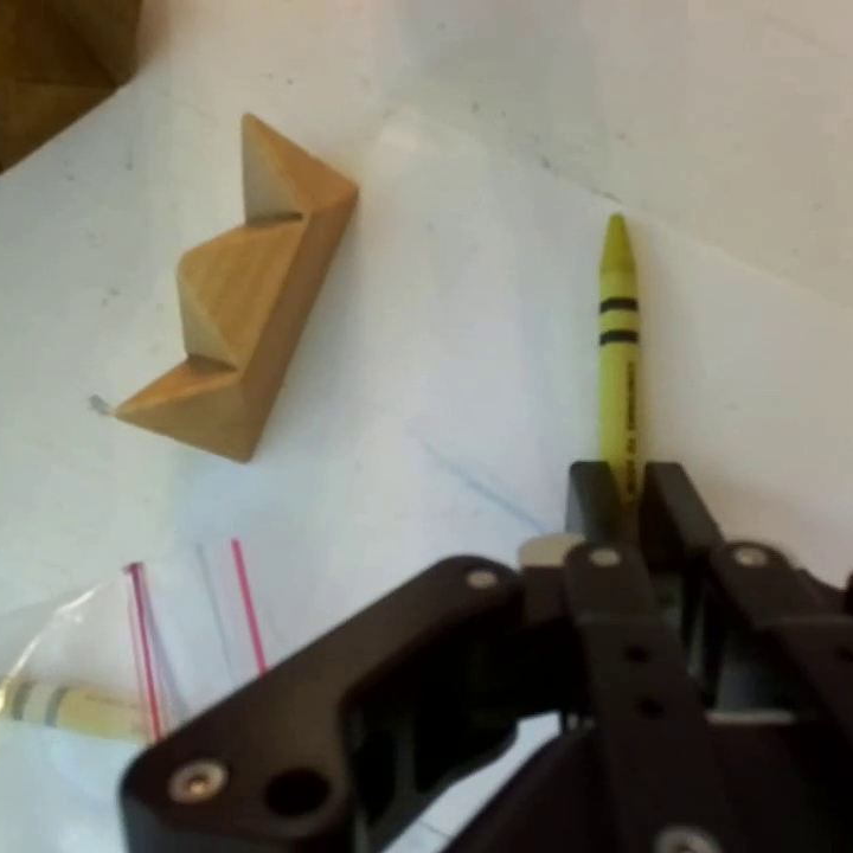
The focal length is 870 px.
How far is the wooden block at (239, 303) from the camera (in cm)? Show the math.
Actual size ~ 6.3 cm
Edges: (180, 441), (305, 153)
Apparent size = sqrt((305 - 180)**2 + (441 - 153)**2) = 314 px
Depth = focal length * actual size / apparent size = 870 * 6.3 / 314 = 17.5 cm
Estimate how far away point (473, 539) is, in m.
0.177
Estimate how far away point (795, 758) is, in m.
0.090
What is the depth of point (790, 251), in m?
0.182
